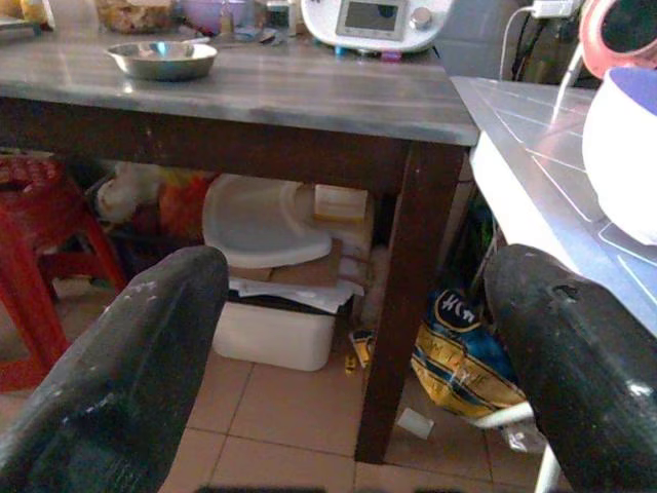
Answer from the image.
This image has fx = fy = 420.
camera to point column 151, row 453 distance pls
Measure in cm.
6.6 cm.
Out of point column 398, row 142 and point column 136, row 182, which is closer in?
Point column 398, row 142.
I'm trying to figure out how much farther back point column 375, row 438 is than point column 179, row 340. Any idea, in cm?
68.4 cm.
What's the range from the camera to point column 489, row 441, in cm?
87.7 cm.
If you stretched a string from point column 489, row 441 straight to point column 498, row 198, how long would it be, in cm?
73.3 cm.
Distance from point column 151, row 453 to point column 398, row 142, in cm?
41.5 cm.
